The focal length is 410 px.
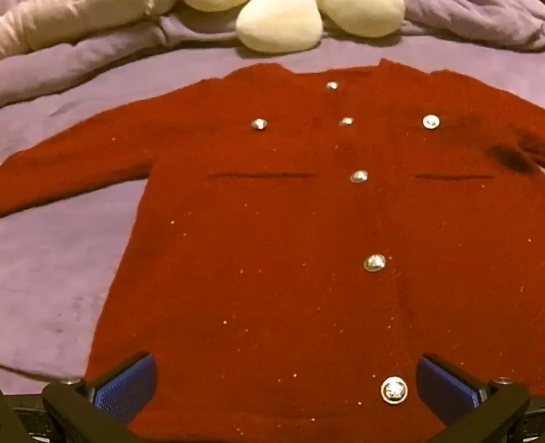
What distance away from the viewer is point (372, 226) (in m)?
0.34

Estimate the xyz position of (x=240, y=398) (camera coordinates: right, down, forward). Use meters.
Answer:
(-0.021, 0.114, 0.244)

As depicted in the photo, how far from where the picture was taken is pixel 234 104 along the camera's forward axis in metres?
0.53

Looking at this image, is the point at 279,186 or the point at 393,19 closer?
the point at 279,186

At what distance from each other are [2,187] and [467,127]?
1.999 feet

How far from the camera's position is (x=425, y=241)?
33.1cm

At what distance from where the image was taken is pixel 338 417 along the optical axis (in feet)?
0.76

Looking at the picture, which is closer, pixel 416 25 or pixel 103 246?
pixel 103 246

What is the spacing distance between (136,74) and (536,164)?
0.67m

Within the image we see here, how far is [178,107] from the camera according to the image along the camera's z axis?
53.7cm

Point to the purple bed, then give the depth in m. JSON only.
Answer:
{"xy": [13, 279], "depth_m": 0.349}

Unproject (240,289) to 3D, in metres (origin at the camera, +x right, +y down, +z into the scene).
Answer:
(-0.024, 0.052, 0.308)

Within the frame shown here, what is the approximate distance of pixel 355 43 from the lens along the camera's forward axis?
72.4 cm

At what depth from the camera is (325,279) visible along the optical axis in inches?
12.13

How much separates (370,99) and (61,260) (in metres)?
0.42

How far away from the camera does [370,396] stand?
23.7 centimetres

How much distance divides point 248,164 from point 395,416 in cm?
28.5

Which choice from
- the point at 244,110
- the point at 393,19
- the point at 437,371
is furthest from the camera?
the point at 393,19
